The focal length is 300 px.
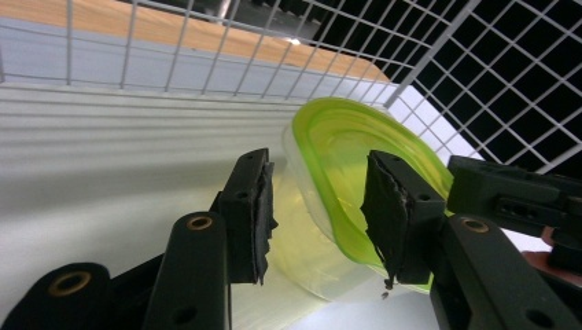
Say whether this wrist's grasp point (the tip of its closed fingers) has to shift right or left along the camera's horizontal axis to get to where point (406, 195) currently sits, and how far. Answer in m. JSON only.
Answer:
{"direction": "right", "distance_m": 0.021}

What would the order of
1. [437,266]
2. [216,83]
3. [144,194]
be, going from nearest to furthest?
[437,266]
[144,194]
[216,83]

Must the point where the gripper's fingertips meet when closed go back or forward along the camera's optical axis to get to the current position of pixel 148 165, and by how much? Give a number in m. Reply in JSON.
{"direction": "forward", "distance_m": 0.039}

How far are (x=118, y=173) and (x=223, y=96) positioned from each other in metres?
0.10

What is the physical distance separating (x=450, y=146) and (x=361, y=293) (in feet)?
0.96

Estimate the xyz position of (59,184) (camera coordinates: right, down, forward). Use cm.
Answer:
(-9.9, 0.8, 12.6)

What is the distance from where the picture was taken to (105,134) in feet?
0.50

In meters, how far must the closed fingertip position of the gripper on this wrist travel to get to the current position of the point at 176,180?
0.08

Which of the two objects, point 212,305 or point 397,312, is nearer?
point 212,305

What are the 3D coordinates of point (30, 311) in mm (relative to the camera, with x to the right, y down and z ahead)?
(-41, 23, 47)

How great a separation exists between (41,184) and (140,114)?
2.51 inches

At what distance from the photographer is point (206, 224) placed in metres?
0.07

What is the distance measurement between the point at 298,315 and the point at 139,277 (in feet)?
0.32

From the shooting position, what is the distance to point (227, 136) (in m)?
0.19

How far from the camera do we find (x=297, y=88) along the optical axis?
0.29 m

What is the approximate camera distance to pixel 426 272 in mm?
77

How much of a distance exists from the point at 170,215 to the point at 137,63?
122 mm

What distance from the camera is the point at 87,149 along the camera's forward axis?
0.467 ft

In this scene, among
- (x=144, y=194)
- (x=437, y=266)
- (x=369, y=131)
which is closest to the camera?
(x=437, y=266)

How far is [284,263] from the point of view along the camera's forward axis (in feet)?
0.51

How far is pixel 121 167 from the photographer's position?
14.5 centimetres

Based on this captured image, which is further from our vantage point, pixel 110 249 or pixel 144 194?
pixel 144 194

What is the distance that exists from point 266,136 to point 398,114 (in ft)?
0.67

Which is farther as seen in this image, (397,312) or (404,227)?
(397,312)

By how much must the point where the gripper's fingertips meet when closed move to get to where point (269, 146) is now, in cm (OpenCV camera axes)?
(-2.4, -2.1, 9.5)

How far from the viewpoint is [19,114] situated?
0.14 meters

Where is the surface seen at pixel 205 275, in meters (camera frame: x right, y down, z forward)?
(-0.015, 0.020, 0.053)
